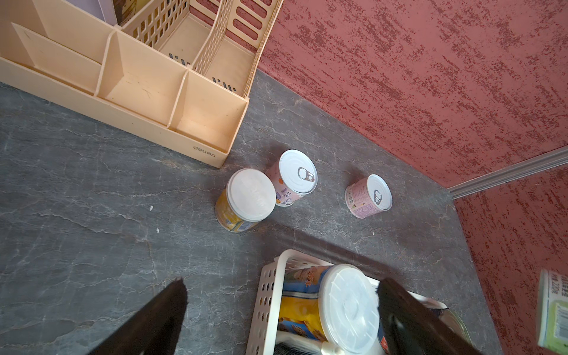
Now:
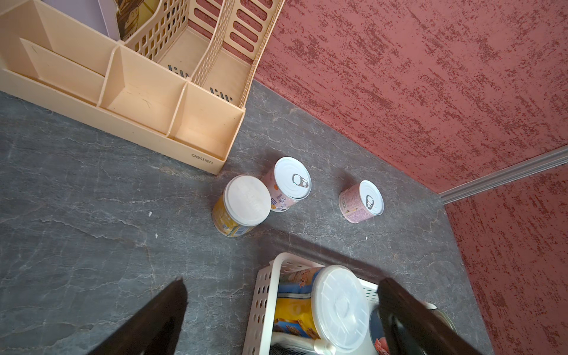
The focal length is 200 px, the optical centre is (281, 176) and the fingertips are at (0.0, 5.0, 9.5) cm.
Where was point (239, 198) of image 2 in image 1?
[242, 192]
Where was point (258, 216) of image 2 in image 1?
[263, 212]
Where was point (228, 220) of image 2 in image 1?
[231, 215]
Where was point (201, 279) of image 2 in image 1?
[204, 275]
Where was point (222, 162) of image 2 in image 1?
[225, 155]
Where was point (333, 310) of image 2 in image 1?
[341, 312]
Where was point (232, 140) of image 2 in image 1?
[235, 132]
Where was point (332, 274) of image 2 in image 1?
[341, 273]
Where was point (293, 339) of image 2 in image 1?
[299, 339]
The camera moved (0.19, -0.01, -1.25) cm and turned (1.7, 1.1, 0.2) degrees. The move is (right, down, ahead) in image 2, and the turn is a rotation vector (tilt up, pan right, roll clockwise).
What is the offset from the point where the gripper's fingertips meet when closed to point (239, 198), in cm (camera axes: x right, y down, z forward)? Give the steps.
In image 1: (242, 192)
Lens distortion: small
With the camera's turn undone = (242, 192) rotated by (-1.7, -1.1, -0.2) degrees = (238, 198)
Parallax in x = 238 - 239 = -1 px, too small to triangulate
Estimated depth ≈ 25.7 cm
Right of the camera = (x - centre x) * depth / focal length = (239 - 281) * 25.7 / 200 = -5.4 cm
Down from the camera = (y - centre y) * depth / focal length = (198 - 176) * 25.7 / 200 = 2.8 cm
From the fingertips = (right, down, depth) - fingertips = (-5.4, 2.8, 25.7) - (0.0, 5.0, 9.5) = (-5.4, -2.2, 16.2) cm
Would closing now pinch that exact spot? no
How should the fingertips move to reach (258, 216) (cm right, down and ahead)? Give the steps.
In image 1: (263, 212)
Lens distortion: small
With the camera's turn undone = (263, 212) rotated by (-1.7, -1.1, -0.2) degrees = (259, 218)
Parallax in y = 218 - 216 = 2 px, too small to triangulate
Estimated depth ≈ 26.1 cm
Right of the camera ≈ -3.0 cm
Down from the camera ≈ 5.0 cm
From the fingertips = (right, down, depth) - fingertips = (-3.0, 5.0, 26.1) - (0.0, 5.0, 9.5) = (-3.0, 0.0, 16.6) cm
Would closing now pinch that exact spot? no
